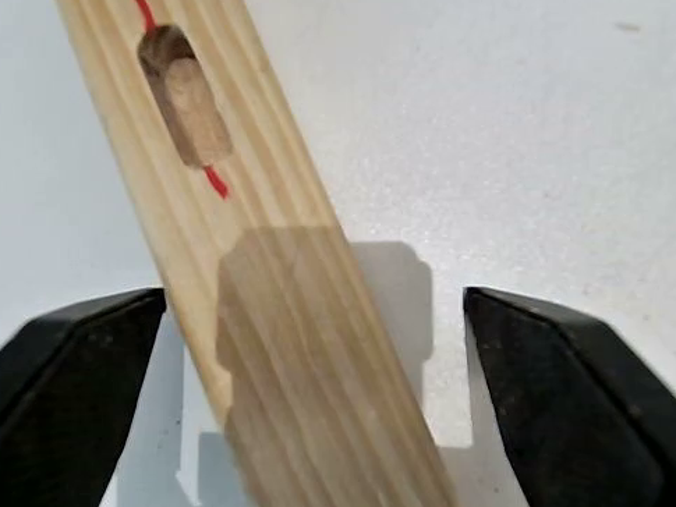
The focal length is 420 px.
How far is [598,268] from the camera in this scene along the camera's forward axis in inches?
4.28

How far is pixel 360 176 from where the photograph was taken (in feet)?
0.37

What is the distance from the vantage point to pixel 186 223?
9.1cm

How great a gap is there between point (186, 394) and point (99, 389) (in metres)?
0.03

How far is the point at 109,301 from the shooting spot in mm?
88

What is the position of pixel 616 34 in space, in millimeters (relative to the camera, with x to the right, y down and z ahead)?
(71, -56, 115)

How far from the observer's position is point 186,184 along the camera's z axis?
0.09 meters

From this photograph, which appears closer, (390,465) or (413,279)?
(390,465)

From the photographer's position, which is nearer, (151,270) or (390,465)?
(390,465)

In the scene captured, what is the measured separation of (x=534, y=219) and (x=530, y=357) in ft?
0.15

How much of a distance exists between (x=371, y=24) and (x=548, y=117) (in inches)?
2.07

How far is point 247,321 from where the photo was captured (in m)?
0.09

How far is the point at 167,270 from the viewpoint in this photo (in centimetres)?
8.8

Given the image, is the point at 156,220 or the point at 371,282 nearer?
the point at 156,220

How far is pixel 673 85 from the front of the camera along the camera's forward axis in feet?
0.37

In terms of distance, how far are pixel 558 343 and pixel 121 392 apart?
0.08 meters

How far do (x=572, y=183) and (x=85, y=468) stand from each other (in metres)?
0.12

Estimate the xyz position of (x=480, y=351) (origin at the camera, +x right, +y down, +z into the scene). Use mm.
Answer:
(32, 22, 97)

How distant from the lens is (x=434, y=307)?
109 millimetres

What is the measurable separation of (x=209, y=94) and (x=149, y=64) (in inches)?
0.64

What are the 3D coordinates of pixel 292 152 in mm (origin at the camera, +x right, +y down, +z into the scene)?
(-11, -24, 100)
